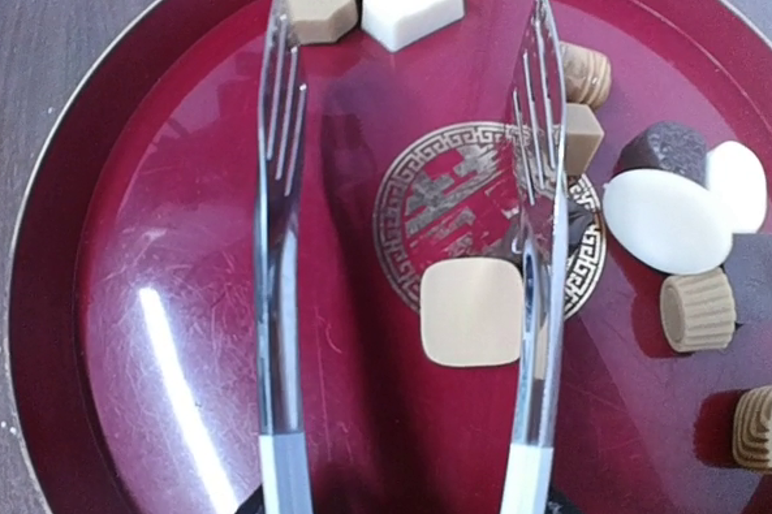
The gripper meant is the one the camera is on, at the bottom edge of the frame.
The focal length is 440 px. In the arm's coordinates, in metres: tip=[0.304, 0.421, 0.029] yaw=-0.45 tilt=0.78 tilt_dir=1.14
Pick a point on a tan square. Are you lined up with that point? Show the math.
Tan square: pixel (471, 294)
Where the gripper would land if lowered vertically: (406, 491)
Gap right in the picture ≈ 0.016 m
Gap up in the picture ≈ 0.049 m
Picture right, in the arm's axes = (cos(yaw), sin(yaw)) = (cos(-0.45), sin(-0.45)) = (0.900, -0.435)
Picture up, in the arm's axes = (-sin(yaw), cos(yaw)) = (0.435, 0.900)
Move = gap right × picture right + gap up × picture up = 0.016 × (0.900, -0.435) + 0.049 × (0.435, 0.900) = (0.036, 0.037) m
New position = tip + move = (0.304, 0.421) + (0.036, 0.037) = (0.340, 0.458) m
Distance to move = √(0.036² + 0.037²) = 0.052 m
Lined up (within 0.02 m)? 0.052 ≥ 0.02, so no
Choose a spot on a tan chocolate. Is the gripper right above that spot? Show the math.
Tan chocolate: pixel (323, 4)
Where the gripper would land if lowered vertically: (406, 491)
Gap right in the picture ≈ -0.027 m
Gap up in the picture ≈ 0.152 m
Picture right, in the arm's axes = (cos(yaw), sin(yaw)) = (cos(-0.45), sin(-0.45)) = (0.900, -0.435)
Picture up, in the arm's axes = (-sin(yaw), cos(yaw)) = (0.435, 0.900)
Move = gap right × picture right + gap up × picture up = -0.027 × (0.900, -0.435) + 0.152 × (0.435, 0.900) = (0.042, 0.149) m
New position = tip + move = (0.304, 0.421) + (0.042, 0.149) = (0.346, 0.570) m
Distance to move = √(0.042² + 0.149²) = 0.155 m
Lined up (within 0.02 m)? 0.155 ≥ 0.02, so no
